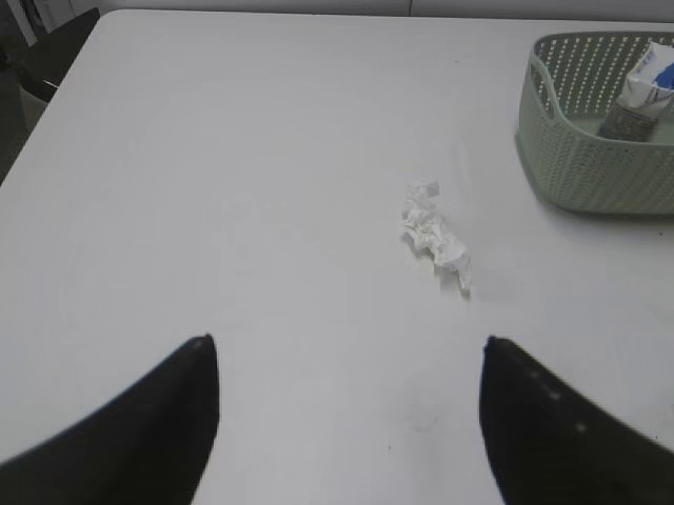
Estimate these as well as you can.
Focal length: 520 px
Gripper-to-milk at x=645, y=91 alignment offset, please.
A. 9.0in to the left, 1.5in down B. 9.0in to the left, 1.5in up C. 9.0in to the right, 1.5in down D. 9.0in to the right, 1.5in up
D
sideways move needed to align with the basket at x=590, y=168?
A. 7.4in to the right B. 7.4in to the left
A
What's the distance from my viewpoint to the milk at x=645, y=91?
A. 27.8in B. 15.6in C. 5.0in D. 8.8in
B
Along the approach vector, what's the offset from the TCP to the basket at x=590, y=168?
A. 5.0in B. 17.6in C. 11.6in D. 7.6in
C
